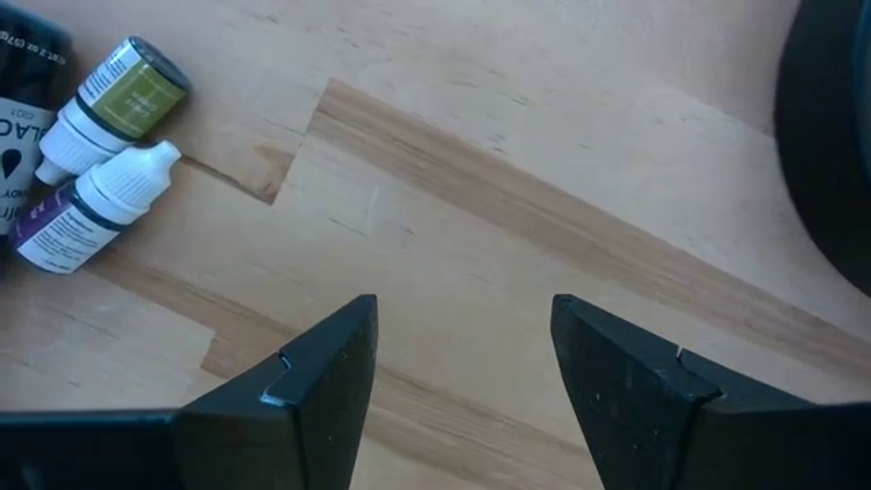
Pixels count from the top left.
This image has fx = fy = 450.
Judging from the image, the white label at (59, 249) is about 0.019 m long.
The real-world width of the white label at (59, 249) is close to 0.013 m.
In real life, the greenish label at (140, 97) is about 0.019 m long.
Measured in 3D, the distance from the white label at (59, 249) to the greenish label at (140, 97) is 0.047 m.
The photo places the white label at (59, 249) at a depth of 0.120 m.
